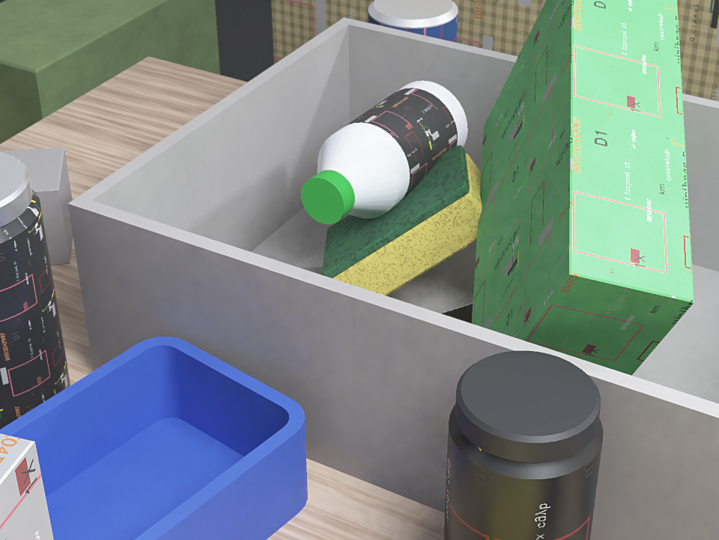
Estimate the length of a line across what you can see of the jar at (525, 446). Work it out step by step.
Real size: about 6.6 cm
Edge pixels: (448, 443), (601, 449)
Apparent size = sqrt((601 - 448)^2 + (449 - 443)^2) = 153 px
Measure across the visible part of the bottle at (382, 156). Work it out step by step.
Real size: about 5.7 cm
Edge pixels: (355, 119), (409, 192)
Apparent size = sqrt((409 - 355)^2 + (192 - 119)^2) = 91 px
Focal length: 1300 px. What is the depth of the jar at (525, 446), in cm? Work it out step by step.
Depth = focal length * real size / apparent size = 1300 * 6.6 / 153 = 56.1 cm
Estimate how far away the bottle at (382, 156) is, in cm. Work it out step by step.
Depth = focal length * real size / apparent size = 1300 * 5.7 / 91 = 81.4 cm
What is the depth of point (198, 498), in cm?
61.9
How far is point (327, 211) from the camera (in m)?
0.777
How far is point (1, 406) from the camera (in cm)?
71.8
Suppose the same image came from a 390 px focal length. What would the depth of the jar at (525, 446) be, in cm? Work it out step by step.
Depth = focal length * real size / apparent size = 390 * 6.6 / 153 = 16.8 cm
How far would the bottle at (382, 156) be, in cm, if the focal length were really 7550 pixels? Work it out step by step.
Depth = focal length * real size / apparent size = 7550 * 5.7 / 91 = 472.9 cm
